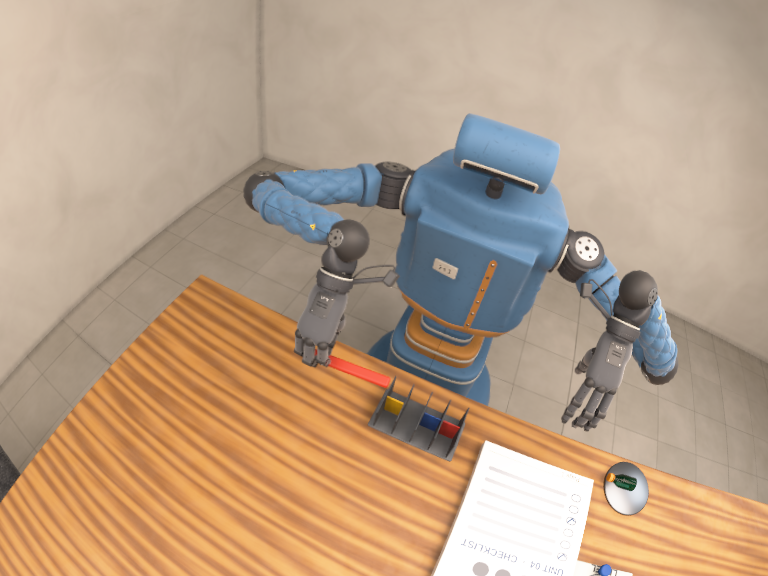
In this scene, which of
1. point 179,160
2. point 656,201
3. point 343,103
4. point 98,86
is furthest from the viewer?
point 343,103

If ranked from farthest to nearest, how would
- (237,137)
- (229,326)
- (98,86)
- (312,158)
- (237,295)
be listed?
(312,158) > (237,137) > (98,86) > (237,295) > (229,326)

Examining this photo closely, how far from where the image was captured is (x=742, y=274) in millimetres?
1882

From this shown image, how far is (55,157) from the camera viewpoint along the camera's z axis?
4.501 ft

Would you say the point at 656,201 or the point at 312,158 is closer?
the point at 656,201

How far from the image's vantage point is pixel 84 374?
154.5 cm

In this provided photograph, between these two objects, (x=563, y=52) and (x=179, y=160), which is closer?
(x=563, y=52)

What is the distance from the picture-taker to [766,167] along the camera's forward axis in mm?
1442

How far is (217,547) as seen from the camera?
635 mm

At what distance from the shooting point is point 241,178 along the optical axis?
2.80 metres

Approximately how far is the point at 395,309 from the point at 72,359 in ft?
5.75

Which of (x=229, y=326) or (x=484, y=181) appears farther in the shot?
(x=229, y=326)

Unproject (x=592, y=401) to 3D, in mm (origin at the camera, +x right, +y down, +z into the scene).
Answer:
(349, 190, 586)

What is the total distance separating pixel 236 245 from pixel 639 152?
2.43 metres

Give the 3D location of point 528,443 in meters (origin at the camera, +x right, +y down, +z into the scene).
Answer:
(0.353, 0.380, 0.880)

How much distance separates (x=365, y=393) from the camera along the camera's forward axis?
3.071 ft

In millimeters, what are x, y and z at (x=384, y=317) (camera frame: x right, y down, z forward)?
(3, 152, 2041)

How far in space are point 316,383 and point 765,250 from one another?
2.75 metres

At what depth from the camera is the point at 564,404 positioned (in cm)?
177.8

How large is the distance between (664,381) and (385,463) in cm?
65.3

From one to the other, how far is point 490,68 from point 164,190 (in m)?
2.08

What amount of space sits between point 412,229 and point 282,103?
217.5cm

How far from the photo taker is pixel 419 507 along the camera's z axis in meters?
0.75
